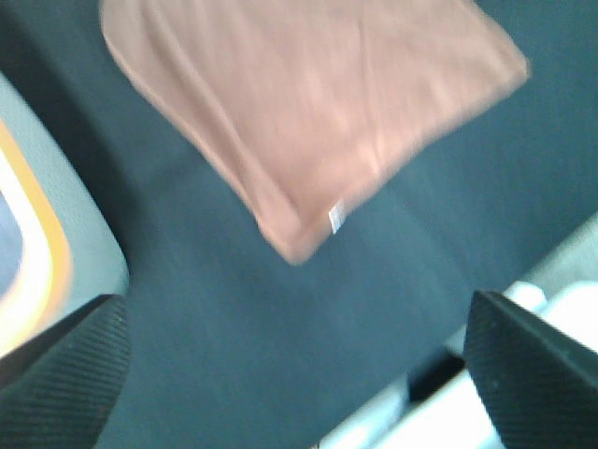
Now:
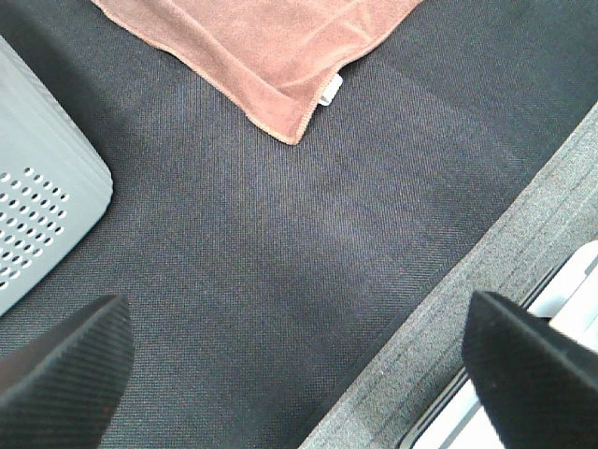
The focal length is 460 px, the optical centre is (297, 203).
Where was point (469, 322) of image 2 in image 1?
on the gripper
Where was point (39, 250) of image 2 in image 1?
hidden
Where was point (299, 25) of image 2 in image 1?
[316, 133]
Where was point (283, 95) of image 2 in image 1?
[291, 209]
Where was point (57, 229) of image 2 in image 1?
hidden
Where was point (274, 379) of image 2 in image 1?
out of view
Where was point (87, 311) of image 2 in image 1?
on the gripper
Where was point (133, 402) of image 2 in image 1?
out of view
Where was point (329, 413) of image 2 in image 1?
out of view
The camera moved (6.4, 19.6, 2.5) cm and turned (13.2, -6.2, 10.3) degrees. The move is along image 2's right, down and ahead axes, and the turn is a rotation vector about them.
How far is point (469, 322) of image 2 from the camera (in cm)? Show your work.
Same point in image 1: it moves with the camera, so can't triangulate
Depth ≈ 11.9 cm
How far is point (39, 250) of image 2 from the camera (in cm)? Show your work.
Same point in image 1: hidden, so can't triangulate
Depth ≈ 33.8 cm
